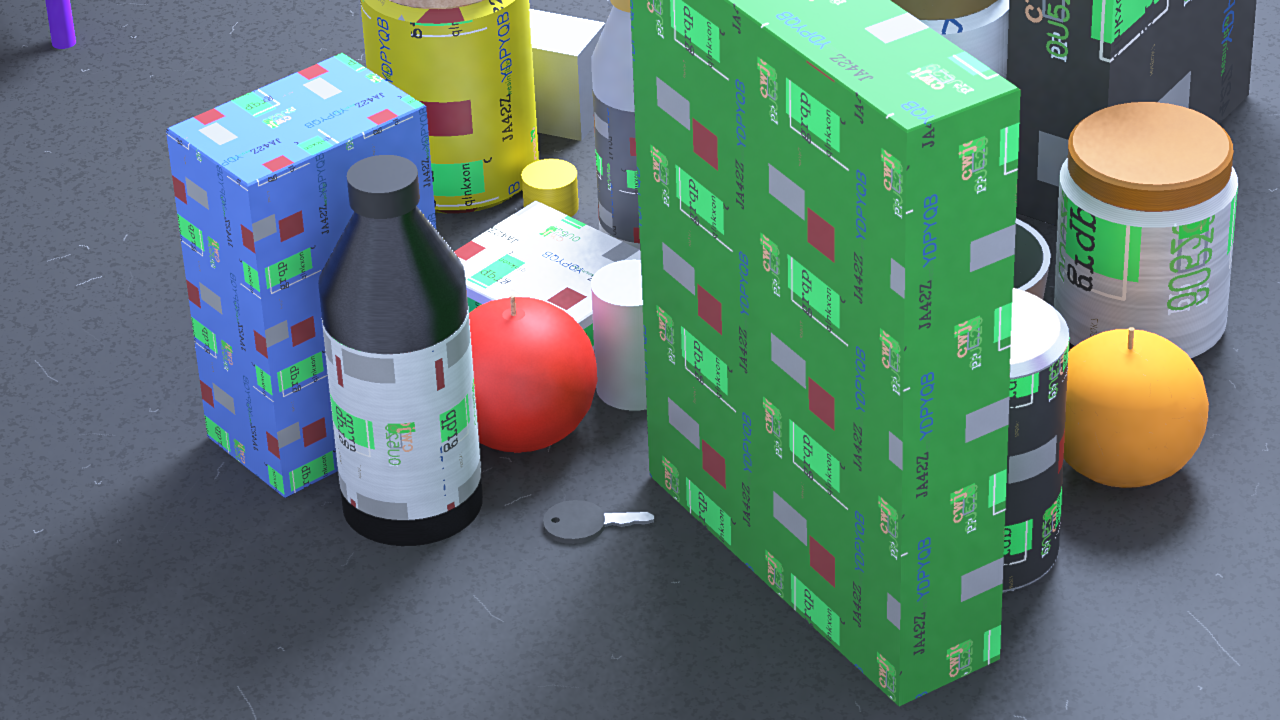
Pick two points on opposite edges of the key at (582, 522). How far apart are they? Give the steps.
Real size: about 4.9 cm
Opposite edges: (543, 522), (652, 522)
Size in the image = 652 - 543 = 109 px
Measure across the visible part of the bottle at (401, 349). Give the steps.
Real size: about 6.2 cm
Opposite edges: (326, 357), (470, 343)
Size in the image = sqrt((470 - 326)^2 + (357 - 343)^2) = 145 px
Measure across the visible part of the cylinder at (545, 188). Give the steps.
Real size: about 2.7 cm
Opposite edges: (523, 188), (577, 188)
Size in the image = 577 - 523 = 54 px
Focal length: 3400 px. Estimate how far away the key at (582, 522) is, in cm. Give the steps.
Distance = focal length * real size / size in the image = 3400 * 4.9 / 109 = 152.8 cm
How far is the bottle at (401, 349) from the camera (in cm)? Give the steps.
Distance = focal length * real size / size in the image = 3400 * 6.2 / 145 = 145.4 cm
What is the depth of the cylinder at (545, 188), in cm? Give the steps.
Distance = focal length * real size / size in the image = 3400 * 2.7 / 54 = 170.0 cm
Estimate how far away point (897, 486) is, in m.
1.349
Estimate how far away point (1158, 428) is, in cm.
148.7
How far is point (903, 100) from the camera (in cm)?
126.7
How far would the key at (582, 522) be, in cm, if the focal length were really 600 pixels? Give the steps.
Distance = focal length * real size / size in the image = 600 * 4.9 / 109 = 27.0 cm
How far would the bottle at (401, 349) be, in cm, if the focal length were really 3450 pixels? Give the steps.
Distance = focal length * real size / size in the image = 3450 * 6.2 / 145 = 147.5 cm
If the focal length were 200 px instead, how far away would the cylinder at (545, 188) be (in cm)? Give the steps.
Distance = focal length * real size / size in the image = 200 * 2.7 / 54 = 10.0 cm
